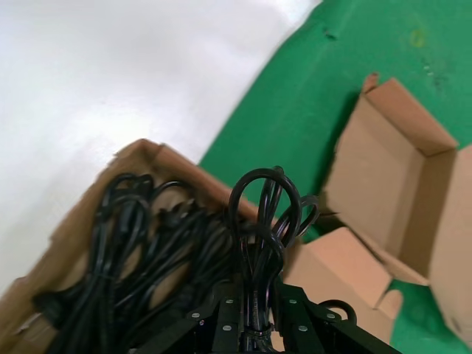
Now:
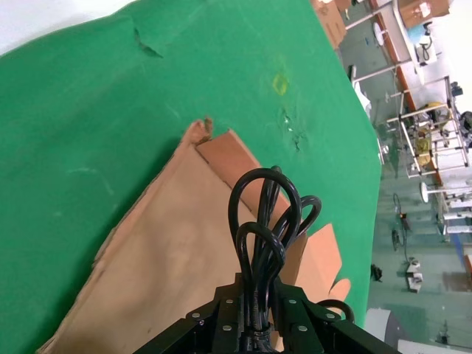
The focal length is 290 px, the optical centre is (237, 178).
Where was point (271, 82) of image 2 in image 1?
[409, 39]
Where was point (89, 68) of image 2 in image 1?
[307, 56]
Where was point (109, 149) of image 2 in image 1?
[320, 101]
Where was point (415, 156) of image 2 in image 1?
out of view
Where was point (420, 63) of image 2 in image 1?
out of view
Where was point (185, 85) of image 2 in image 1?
[351, 56]
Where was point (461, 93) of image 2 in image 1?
out of view
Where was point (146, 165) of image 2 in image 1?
[339, 109]
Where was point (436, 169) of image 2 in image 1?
out of view
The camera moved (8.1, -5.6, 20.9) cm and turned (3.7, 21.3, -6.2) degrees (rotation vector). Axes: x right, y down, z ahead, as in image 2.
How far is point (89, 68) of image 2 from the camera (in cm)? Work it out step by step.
Match in image 1: (307, 56)
Lens distortion: small
Without the rotation = (307, 56) rotated by (-3.7, -21.3, 6.2) degrees = (209, 83)
Shift in x = 209 - 89 = 120 px
Pixels from centre = 209 - 237 = -28 px
Depth = (focal length * move right - pixels from centre * move ahead) / shift = (290 * 8.1 - (-28) * 20.9) / 120 = (2349 - (-585.2)) / 120 = 2934.2 / 120 = 24.5 cm
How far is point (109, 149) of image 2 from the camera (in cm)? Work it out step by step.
Match in image 1: (320, 101)
Lens distortion: small
Without the rotation = (320, 101) rotated by (-3.7, -21.3, 6.2) degrees = (216, 127)
Shift in x = 216 - 109 = 107 px
Pixels from centre = 216 - 237 = -21 px
Depth = (focal length * move right - pixels from centre * move ahead) / shift = (290 * 8.1 - (-21) * 20.9) / 107 = (2349 - (-438.9)) / 107 = 2787.9 / 107 = 26.1 cm
